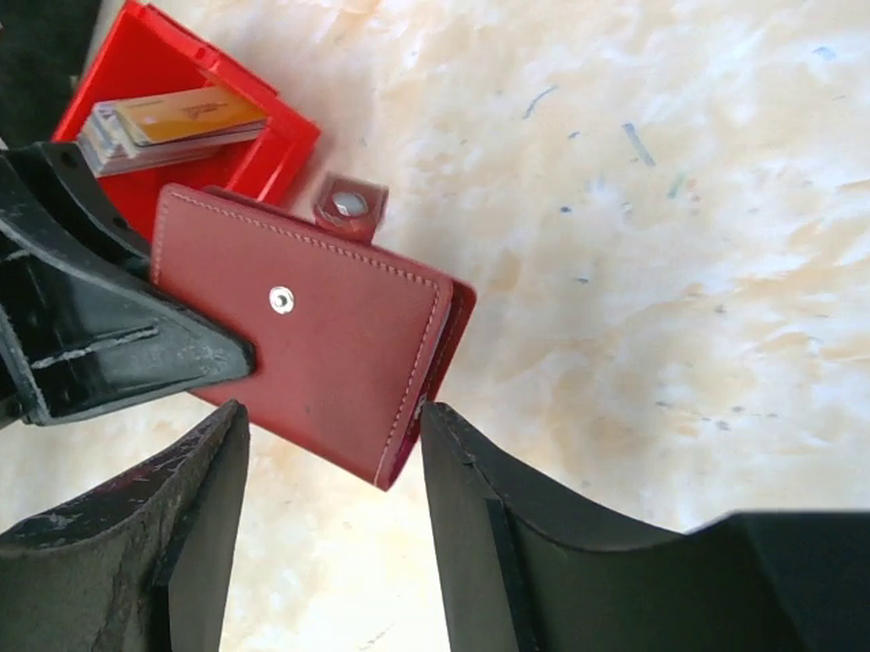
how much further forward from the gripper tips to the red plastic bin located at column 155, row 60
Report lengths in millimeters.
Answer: ~325mm
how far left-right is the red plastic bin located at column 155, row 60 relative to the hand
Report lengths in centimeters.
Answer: left: 13.3cm
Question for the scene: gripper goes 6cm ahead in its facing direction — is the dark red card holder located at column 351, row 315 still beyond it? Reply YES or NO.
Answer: NO
